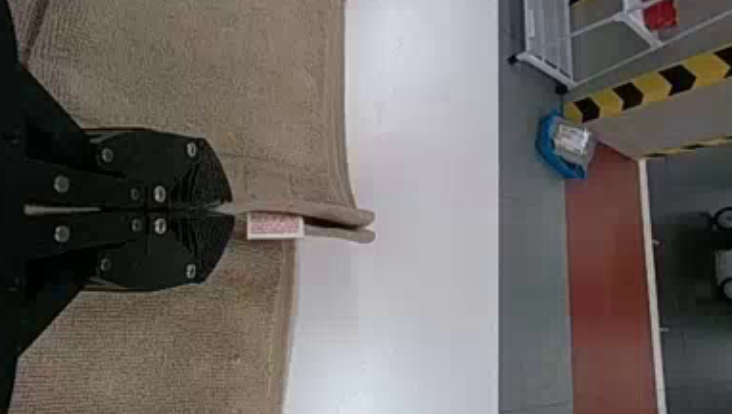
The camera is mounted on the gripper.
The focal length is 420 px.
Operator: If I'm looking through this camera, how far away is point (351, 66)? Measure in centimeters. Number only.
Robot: 33.5
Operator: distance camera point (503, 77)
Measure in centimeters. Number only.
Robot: 182.8
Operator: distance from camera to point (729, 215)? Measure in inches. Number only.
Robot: 121.0
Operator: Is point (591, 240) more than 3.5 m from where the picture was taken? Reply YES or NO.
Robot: NO.
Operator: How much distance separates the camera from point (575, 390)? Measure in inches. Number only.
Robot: 70.9
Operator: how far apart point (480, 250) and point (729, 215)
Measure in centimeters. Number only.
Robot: 377.2
